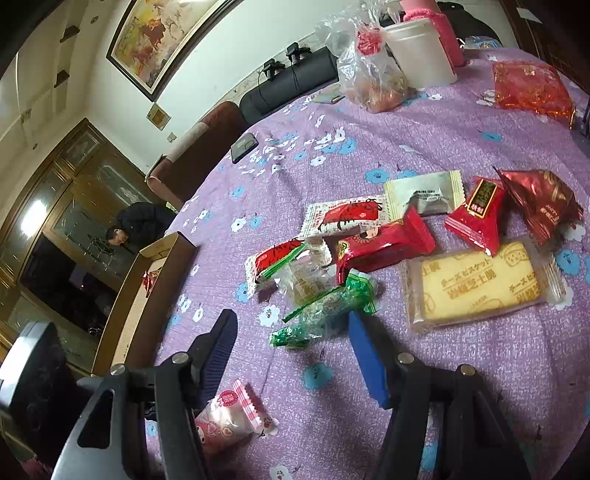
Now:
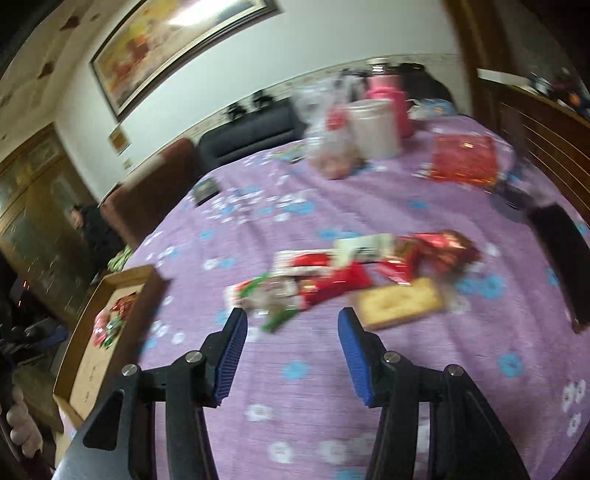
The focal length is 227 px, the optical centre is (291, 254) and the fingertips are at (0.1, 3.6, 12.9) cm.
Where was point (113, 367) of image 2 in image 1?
[132, 347]
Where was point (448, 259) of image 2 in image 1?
[547, 214]
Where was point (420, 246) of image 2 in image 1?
[506, 190]
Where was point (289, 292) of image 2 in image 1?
[323, 261]
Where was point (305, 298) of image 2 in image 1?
[342, 268]
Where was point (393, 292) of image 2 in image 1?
[469, 265]
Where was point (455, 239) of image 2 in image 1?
[553, 184]
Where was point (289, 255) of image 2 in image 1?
[325, 208]
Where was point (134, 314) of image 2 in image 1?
[157, 289]
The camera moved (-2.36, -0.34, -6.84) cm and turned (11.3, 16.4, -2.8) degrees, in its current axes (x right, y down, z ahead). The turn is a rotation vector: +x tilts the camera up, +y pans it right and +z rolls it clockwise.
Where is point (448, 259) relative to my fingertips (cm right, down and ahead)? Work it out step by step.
Same point in image 1: (547, 214)
Lens distortion: too large to triangulate
Estimated depth ≈ 15.4 cm
Right of the camera ≈ 13.0 cm
Down from the camera ≈ 0.4 cm
Offset = (right, down, depth) − fingertips = (13.0, 0.4, 15.4) − (0.1, 3.6, 12.9) = (12.9, -3.2, 2.5) cm
Between the fingers? no
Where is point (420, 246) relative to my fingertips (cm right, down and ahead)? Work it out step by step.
Same point in image 1: (506, 190)
Lens distortion: too large to triangulate
Estimated depth ≈ 17.4 cm
Right of the camera ≈ 11.2 cm
Down from the camera ≈ -0.7 cm
Offset = (right, down, depth) − fingertips = (11.2, -0.7, 17.4) − (0.1, 3.6, 12.9) = (11.1, -4.3, 4.5) cm
Between the fingers? no
